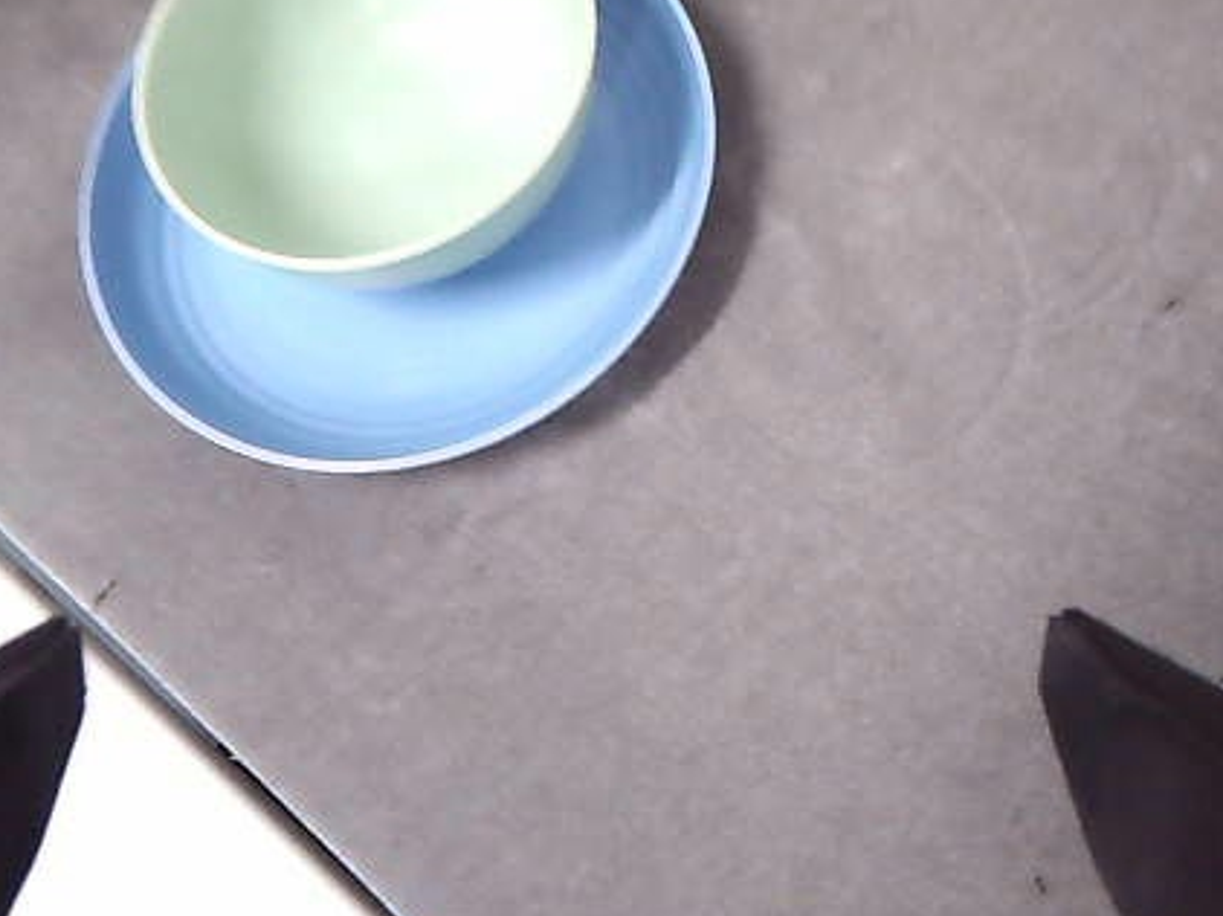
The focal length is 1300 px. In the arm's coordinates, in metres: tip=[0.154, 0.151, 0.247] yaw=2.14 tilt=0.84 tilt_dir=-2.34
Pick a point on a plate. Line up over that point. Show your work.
Plate: pixel (569, 305)
Where the gripper would land: (792, 847)
Error right in the picture ≈ -0.053 m
Error up in the picture ≈ 0.148 m
Picture right, in the arm's axes = (cos(yaw), sin(yaw)) = (cos(2.14), sin(2.14)) = (-0.539, 0.842)
Picture up, in the arm's axes = (-sin(yaw), cos(yaw)) = (-0.842, -0.539)
Move = error right · picture right + error up · picture up = -0.053 · (-0.539, 0.842) + 0.148 · (-0.842, -0.539) = (-0.096, -0.124) m
New position = tip + move = (0.154, 0.151) + (-0.096, -0.124) = (0.058, 0.027) m
Length of the move = √((-0.096)² + (-0.124)²) = 0.157 m
Lined up to begin with (within 0.02 m)? 0.157 ≥ 0.02, so no
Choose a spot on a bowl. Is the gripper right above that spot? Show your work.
Bowl: pixel (369, 59)
Where the gripper would land: (792, 847)
Error right in the picture ≈ -0.117 m
Error up in the picture ≈ 0.240 m
Picture right, in the arm's axes = (cos(yaw), sin(yaw)) = (cos(2.14), sin(2.14)) = (-0.539, 0.842)
Picture up, in the arm's axes = (-sin(yaw), cos(yaw)) = (-0.842, -0.539)
Move = error right · picture right + error up · picture up = -0.117 · (-0.539, 0.842) + 0.240 · (-0.842, -0.539) = (-0.139, -0.228) m
New position = tip + move = (0.154, 0.151) + (-0.139, -0.228) = (0.015, -0.077) m
Length of the move = √((-0.139)² + (-0.228)²) = 0.267 m
Lined up (within 0.02 m)? 0.267 ≥ 0.02, so no
